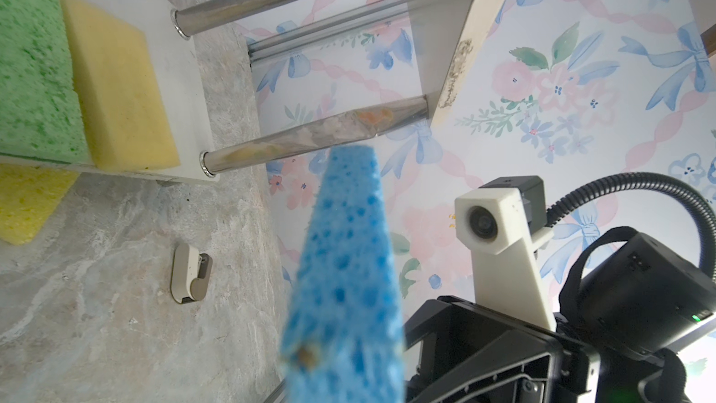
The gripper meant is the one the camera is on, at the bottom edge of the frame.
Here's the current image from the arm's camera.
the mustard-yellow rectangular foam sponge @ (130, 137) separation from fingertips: 10in.
